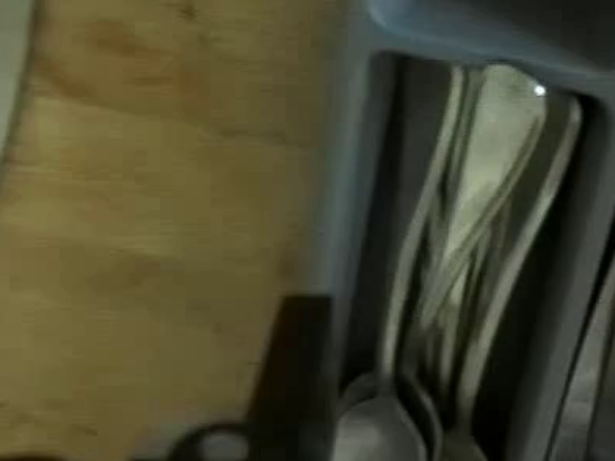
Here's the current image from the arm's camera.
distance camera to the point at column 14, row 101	13.7 in
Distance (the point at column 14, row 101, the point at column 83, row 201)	1.4 in
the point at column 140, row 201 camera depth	14.0 in
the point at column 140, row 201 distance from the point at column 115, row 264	1.0 in
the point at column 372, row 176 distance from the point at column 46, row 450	6.9 in
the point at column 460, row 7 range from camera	10.8 in
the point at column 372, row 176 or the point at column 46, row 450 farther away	the point at column 46, row 450
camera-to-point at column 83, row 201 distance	14.2 in
